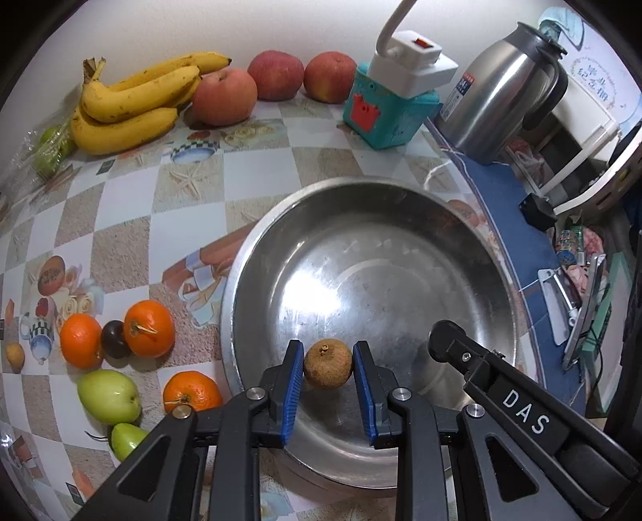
Operator: how much farther is the surface at x=188, y=190 compared to the large steel bowl at x=257, y=256
Tell me briefly.
Robot: 34 mm farther.
Operator: The teal box at x=385, y=116 nearer to the lens than the small brown rough-skinned fruit at x=328, y=362?
Robot: No.
Operator: I want the one farther from the camera, the surface at x=125, y=333 or the surface at x=137, y=170. Answer in a sentence.
Robot: The farther one is the surface at x=137, y=170.
Operator: I'd like the distance from the camera to the surface at x=266, y=354. Tell me briefly.
Robot: Depth: 147 mm.
Operator: How far back from the lens is the surface at x=183, y=209? Answer in a sentence.
Robot: I'd estimate 175 mm.
Operator: Give me the range from the camera to the surface at x=185, y=345. Tell me briefly.
Robot: 146 mm, roughly.
Operator: Based on this photo, what's the distance between the surface at x=183, y=209 and the large steel bowl at x=257, y=256? Tell me briefly.
Robot: Just about 93 mm.
